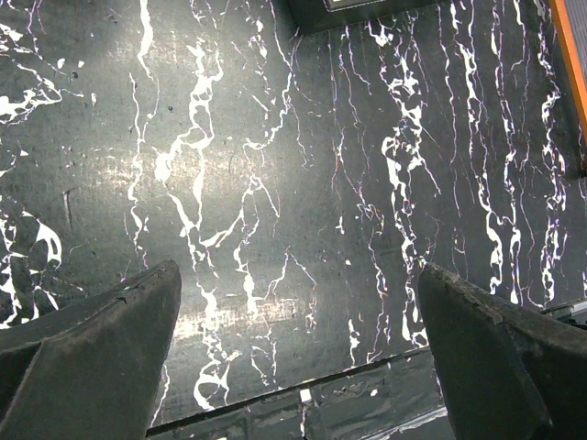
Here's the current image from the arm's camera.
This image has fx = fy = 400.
Estimate the camera's range to point column 503, row 151. (in centimeters) Answer in JSON.
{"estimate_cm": 47.8}
Estimate the camera's range to point column 213, row 396. (in centimeters) Answer in JSON.
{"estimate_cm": 30.1}
Estimate the camera's range to point column 428, row 64. (in centimeters) Answer in JSON.
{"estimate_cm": 42.5}
Estimate the camera's range to point column 541, row 35. (in centimeters) Answer in JSON.
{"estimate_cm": 52.9}
Estimate the camera's range to point column 293, row 159. (in centimeters) Answer in JSON.
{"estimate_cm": 34.2}
